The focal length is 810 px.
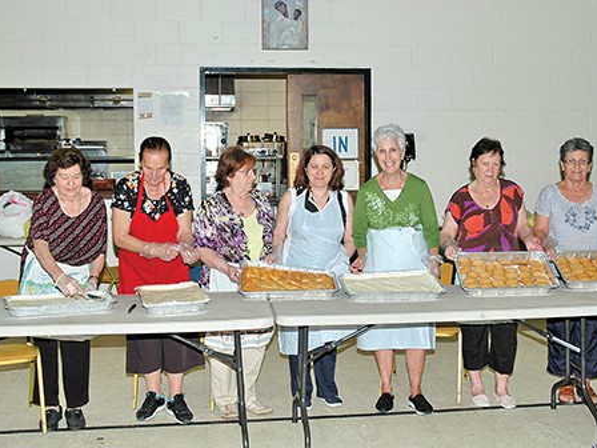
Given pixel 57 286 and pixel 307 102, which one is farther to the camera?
pixel 307 102

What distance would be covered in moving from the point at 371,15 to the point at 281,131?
2.81 metres

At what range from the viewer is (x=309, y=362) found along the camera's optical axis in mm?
3725

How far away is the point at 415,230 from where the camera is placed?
13.7 ft

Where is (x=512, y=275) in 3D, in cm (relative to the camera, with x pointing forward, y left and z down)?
(377, -100, 24)

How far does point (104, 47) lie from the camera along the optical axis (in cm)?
690

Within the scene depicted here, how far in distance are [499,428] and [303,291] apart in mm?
1303

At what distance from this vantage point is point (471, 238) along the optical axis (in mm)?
4226

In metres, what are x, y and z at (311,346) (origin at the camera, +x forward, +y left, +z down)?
(4.27, -0.07, 0.64)

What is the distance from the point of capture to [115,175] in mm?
7895

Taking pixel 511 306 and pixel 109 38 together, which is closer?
pixel 511 306

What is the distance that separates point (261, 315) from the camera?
130 inches

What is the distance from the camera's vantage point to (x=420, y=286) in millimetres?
3698

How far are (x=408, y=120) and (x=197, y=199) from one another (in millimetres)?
1972

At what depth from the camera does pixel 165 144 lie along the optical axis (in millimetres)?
3999

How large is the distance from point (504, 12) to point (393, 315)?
4682mm

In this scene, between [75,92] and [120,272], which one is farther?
[75,92]

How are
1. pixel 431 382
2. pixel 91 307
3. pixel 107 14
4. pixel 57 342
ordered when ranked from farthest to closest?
pixel 107 14
pixel 431 382
pixel 57 342
pixel 91 307

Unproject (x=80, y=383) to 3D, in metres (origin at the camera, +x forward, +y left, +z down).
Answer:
(4.04, 1.07, 0.78)

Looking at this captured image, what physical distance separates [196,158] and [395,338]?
3.36 meters

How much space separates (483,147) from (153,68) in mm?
3676

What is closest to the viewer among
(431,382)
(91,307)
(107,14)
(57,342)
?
(91,307)

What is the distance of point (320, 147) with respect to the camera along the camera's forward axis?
4.19 meters
